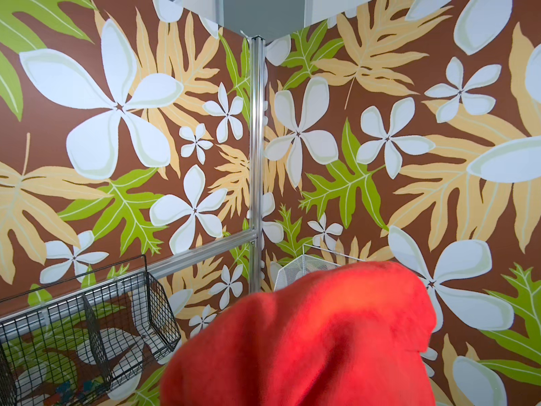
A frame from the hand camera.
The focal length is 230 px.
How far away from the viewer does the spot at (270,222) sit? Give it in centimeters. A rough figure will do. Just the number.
76
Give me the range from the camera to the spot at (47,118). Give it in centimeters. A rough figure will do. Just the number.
37
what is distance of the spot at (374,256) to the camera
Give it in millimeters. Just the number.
535
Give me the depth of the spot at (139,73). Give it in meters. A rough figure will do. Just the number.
0.45
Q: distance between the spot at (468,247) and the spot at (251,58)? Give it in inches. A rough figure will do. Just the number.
26
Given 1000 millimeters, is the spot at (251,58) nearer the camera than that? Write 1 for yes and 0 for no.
1
